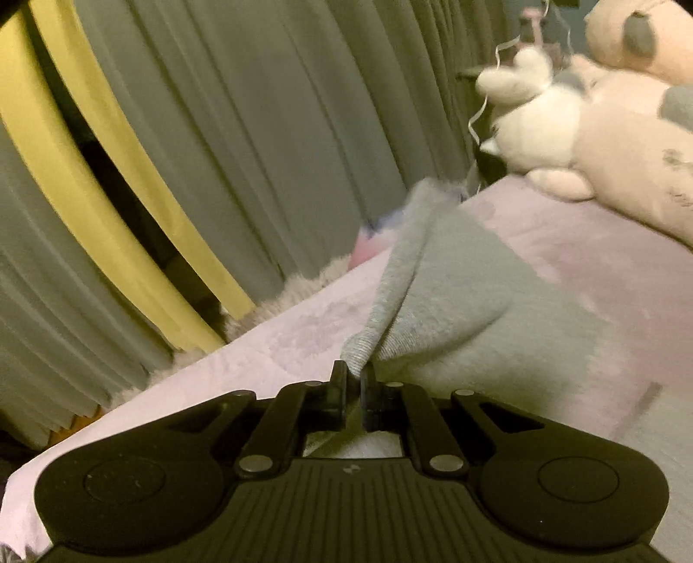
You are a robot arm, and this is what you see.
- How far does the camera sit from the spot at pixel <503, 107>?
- approximately 15.1 inches
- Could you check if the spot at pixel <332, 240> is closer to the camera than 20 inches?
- nope
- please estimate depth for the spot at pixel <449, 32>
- approximately 30.4 inches
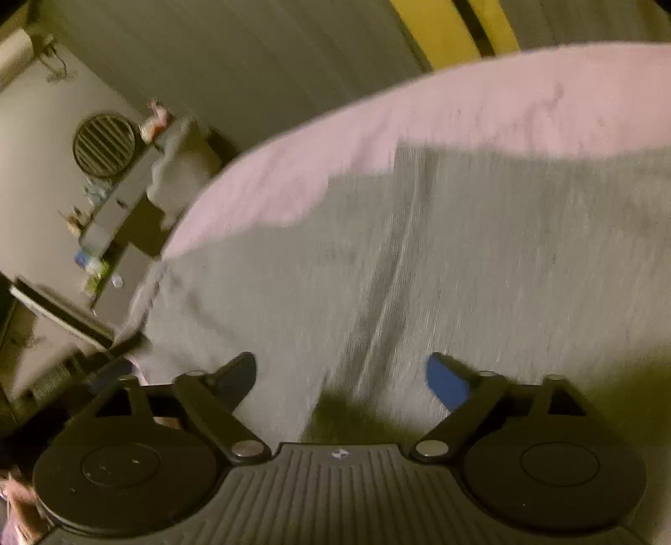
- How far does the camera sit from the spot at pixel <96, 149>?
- approximately 51.6 inches
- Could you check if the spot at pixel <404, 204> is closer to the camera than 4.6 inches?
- nope
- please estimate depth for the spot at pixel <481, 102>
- approximately 11.3 inches
